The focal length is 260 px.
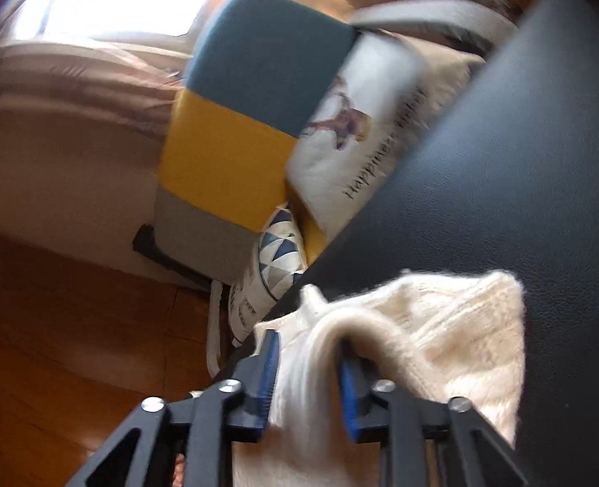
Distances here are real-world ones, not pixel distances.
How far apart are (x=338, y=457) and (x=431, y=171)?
0.22 m

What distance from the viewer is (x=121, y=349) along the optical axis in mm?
1105

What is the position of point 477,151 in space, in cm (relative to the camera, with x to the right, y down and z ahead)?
(13.7, -7.6, 15.6)

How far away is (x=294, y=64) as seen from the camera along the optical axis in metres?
0.57

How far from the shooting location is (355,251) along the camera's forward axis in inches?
10.20

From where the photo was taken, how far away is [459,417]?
0.180ft

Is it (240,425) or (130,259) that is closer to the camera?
(240,425)

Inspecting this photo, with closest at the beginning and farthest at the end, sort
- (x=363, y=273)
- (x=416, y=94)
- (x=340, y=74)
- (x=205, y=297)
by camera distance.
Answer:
1. (x=363, y=273)
2. (x=416, y=94)
3. (x=340, y=74)
4. (x=205, y=297)

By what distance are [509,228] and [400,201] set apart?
0.11 metres

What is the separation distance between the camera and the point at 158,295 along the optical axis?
4.828ft

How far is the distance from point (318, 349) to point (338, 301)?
146 millimetres

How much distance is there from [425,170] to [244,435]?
22.8 centimetres

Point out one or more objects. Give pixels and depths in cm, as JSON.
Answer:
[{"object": "triangle-patterned cushion", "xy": [276, 260], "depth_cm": 71.0}]

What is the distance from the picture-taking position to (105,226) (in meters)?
1.15

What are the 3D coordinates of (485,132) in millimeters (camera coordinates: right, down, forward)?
(145, -93, 150)

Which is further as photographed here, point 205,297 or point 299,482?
point 205,297

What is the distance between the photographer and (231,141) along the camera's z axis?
718mm

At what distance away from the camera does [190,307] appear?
154.7cm
